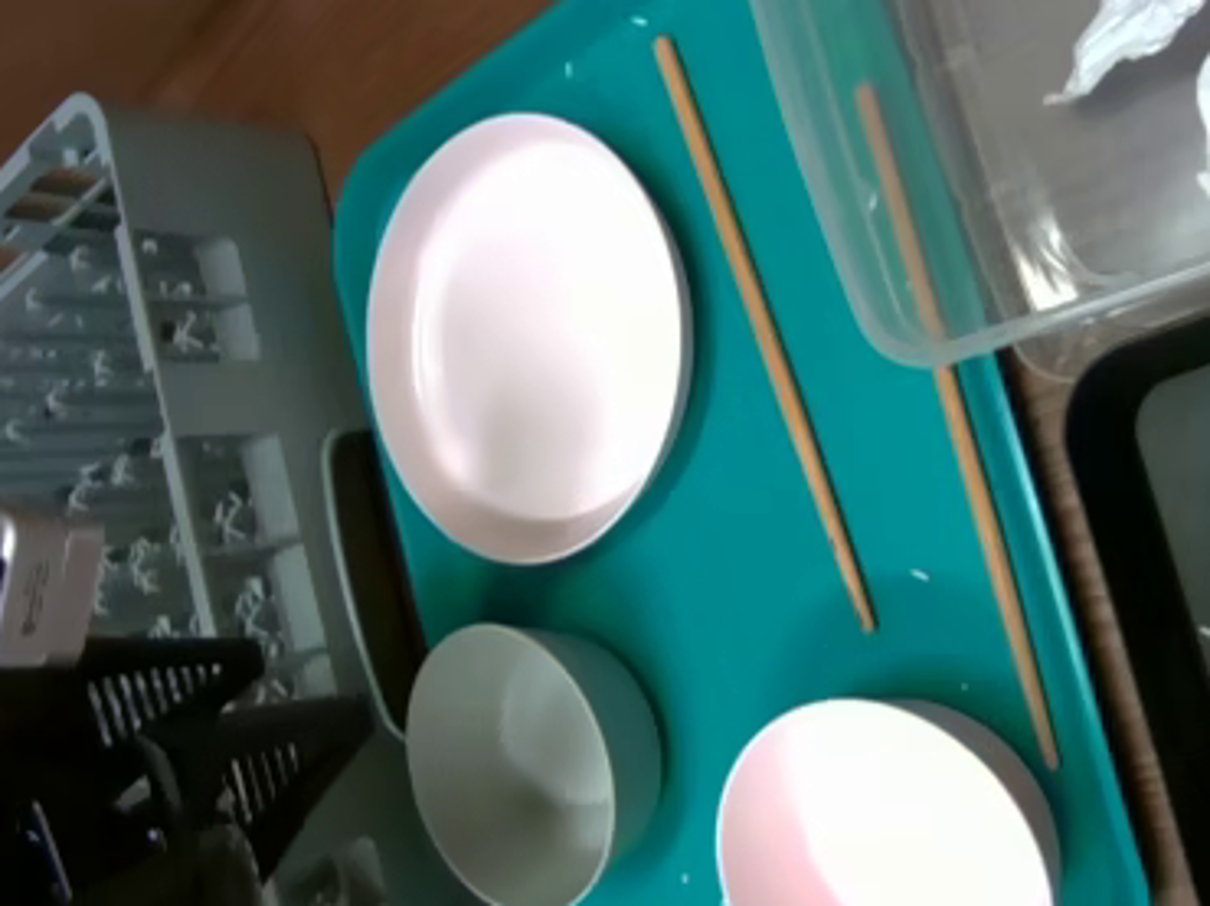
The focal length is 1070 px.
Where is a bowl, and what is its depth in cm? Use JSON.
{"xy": [887, 832], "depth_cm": 37.7}
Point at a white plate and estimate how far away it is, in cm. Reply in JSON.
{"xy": [524, 292], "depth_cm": 46.0}
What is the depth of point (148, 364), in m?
0.452
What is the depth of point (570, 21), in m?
0.429
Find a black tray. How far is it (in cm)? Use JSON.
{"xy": [1208, 410], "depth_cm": 31.7}
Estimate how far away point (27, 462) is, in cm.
65.8
